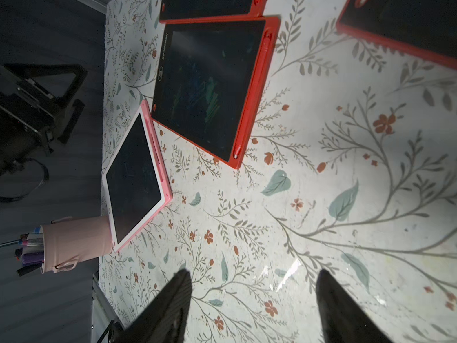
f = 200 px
I need the offset from my fingertips to the red stylus along my own left/right, up/down and forward/back axes. Use cm. Answer in a sentence.
Go 1.2 centimetres left, 3.2 centimetres up and 13.6 centimetres forward.

I need the offset from my fingertips to the tablet at pixel x=216, y=57 along my own left/right, up/down and forward/back axes. Use cm. Answer in a sentence.
Go 4.8 centimetres left, 9.5 centimetres up and 19.9 centimetres forward.

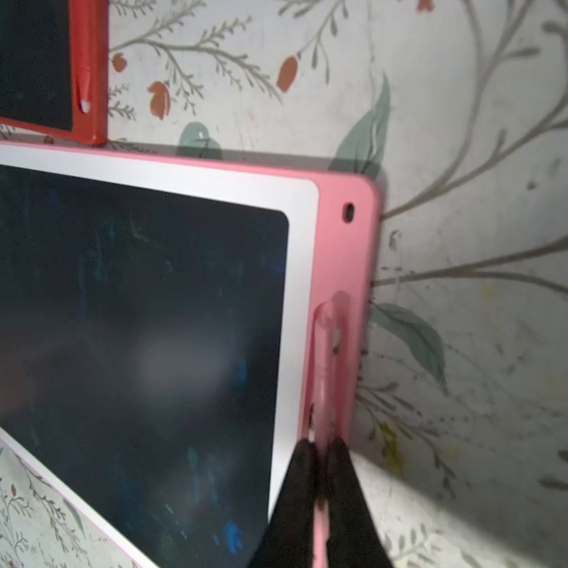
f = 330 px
I need the offset from my fingertips to the tablet at pixel x=147, y=276 along my own left/right, up/down and forward/back axes. Use cm. Answer in a sentence.
Go 6.8 centimetres left, 3.1 centimetres up and 4.7 centimetres forward.

